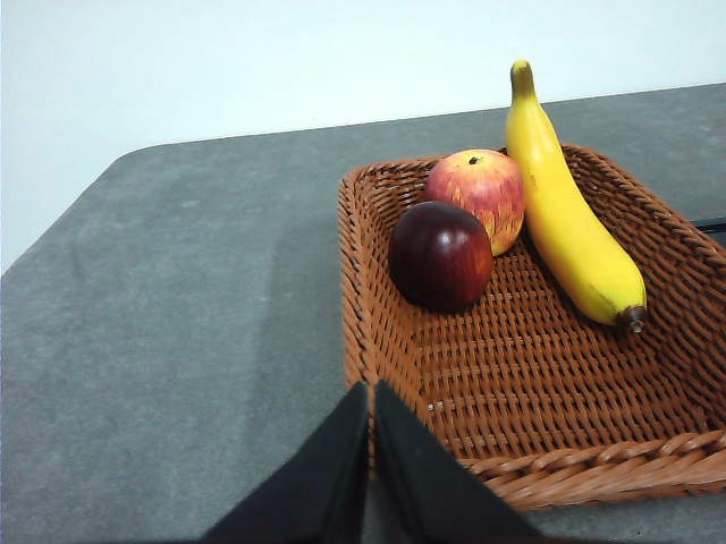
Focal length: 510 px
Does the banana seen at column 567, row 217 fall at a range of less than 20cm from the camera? no
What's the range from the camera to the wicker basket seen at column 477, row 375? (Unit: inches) about 11.0in
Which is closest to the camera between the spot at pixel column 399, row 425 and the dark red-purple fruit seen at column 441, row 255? the spot at pixel column 399, row 425
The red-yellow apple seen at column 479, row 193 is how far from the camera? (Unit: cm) about 33.2cm
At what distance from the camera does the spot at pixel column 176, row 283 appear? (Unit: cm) about 39.7cm
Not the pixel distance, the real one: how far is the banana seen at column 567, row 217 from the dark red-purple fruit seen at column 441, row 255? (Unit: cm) about 9.6cm
